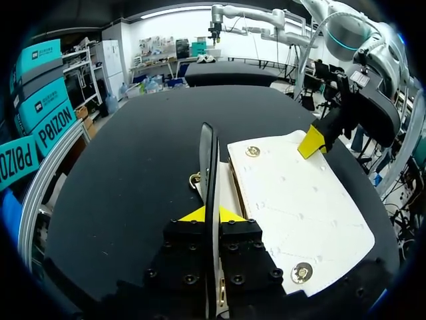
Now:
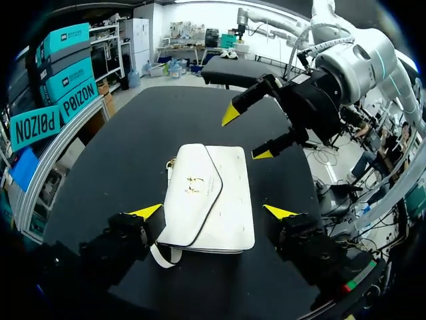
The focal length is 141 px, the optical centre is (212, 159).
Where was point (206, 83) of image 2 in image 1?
[192, 86]
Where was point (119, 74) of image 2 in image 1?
[96, 101]
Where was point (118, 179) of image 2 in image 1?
[116, 221]
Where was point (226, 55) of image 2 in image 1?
[203, 59]
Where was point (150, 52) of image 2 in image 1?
[123, 74]
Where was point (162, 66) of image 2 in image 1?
[138, 86]
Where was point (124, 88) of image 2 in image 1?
[103, 115]
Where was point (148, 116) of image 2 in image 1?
[140, 124]
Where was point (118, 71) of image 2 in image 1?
[95, 97]
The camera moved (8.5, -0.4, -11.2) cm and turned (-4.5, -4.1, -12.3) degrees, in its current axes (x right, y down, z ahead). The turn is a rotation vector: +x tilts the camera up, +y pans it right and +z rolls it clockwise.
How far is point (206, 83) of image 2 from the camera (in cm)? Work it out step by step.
Match in image 1: (192, 86)
Lens distortion: too large to triangulate
Estimated depth ≈ 97.4 cm
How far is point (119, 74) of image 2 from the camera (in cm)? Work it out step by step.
Match in image 1: (96, 101)
Lens distortion: too large to triangulate
Estimated depth ≈ 235.3 cm
